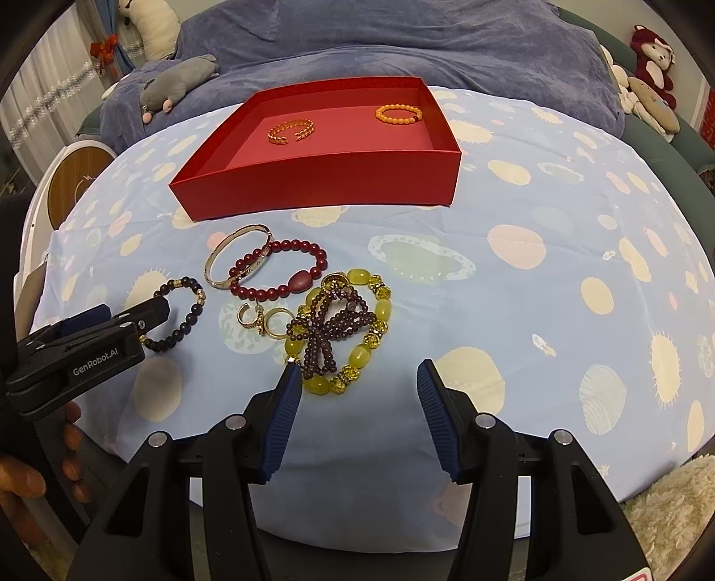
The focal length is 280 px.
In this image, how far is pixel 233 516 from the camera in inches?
1.67

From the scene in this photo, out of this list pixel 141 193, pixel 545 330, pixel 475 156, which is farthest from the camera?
pixel 141 193

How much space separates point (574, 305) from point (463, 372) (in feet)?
0.335

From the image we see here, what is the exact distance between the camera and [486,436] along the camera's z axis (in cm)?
6.9

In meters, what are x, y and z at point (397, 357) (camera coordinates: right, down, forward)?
(0.021, 0.031, 0.150)

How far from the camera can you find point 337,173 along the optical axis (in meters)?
0.184

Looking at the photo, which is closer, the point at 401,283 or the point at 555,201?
the point at 401,283

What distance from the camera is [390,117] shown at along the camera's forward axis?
287 mm

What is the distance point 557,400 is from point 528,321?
5.4 centimetres

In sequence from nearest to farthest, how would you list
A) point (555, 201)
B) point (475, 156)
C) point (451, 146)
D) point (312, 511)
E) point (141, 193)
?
1. point (312, 511)
2. point (451, 146)
3. point (555, 201)
4. point (475, 156)
5. point (141, 193)

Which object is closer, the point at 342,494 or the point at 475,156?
the point at 342,494

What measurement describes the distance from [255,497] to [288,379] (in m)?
0.081

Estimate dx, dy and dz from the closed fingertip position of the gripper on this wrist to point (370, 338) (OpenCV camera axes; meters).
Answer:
(0.005, -0.015, 0.025)

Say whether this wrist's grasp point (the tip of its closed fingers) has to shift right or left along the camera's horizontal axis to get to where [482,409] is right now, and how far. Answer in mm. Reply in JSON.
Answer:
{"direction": "right", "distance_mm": 65}

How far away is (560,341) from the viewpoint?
14.3cm

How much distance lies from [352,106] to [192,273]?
31.6 centimetres

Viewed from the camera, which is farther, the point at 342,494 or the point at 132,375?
the point at 132,375

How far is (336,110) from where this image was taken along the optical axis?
12.86 inches

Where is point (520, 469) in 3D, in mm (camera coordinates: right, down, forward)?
(49, 52, 63)

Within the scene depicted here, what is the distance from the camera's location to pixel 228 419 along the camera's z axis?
7.6 centimetres

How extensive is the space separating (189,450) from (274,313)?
11.2cm

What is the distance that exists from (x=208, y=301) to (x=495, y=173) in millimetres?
278

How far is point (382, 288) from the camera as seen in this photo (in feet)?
0.555

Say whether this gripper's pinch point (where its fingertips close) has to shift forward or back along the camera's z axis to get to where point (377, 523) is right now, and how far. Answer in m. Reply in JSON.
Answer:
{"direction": "back", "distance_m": 0.024}

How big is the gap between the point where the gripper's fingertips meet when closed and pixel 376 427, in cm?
3.0

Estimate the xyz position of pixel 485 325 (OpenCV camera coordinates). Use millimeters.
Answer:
(76, 15, 154)

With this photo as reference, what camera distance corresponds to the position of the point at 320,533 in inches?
4.10
